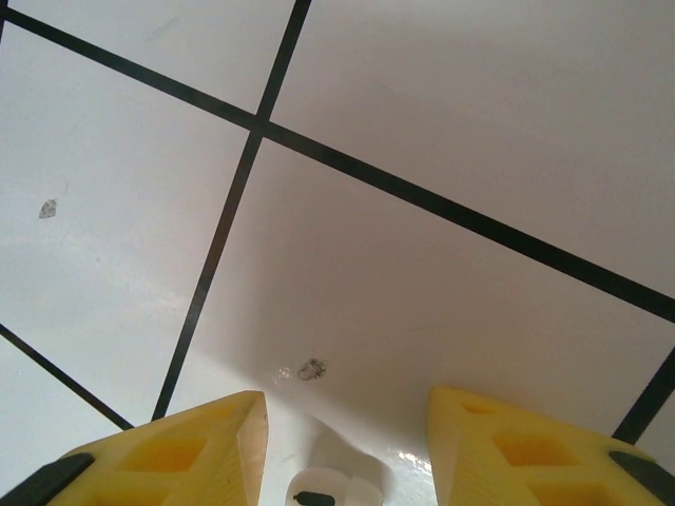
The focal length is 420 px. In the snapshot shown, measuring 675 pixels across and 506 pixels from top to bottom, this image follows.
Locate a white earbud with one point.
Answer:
(331, 491)

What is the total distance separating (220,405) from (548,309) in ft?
0.224

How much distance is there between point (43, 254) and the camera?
13.4cm

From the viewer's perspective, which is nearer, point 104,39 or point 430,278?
point 430,278

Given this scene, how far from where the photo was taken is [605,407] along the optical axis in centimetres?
8.1

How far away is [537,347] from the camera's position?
8.5cm

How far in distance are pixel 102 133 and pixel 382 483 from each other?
121 mm

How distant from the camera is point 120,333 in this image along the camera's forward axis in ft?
0.411

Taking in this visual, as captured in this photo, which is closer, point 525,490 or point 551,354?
point 525,490

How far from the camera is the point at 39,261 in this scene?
0.135 meters

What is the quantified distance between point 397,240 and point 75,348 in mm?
111

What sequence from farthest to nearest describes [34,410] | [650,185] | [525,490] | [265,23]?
[34,410], [265,23], [650,185], [525,490]

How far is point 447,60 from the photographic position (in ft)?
0.278

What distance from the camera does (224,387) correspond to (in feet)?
0.373

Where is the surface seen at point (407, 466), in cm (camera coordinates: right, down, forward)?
(1.7, 4.9, 9.7)

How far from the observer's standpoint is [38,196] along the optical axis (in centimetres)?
13.1

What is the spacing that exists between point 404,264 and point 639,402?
0.052 meters

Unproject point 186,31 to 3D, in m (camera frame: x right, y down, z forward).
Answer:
(-0.039, -0.058, 0.106)
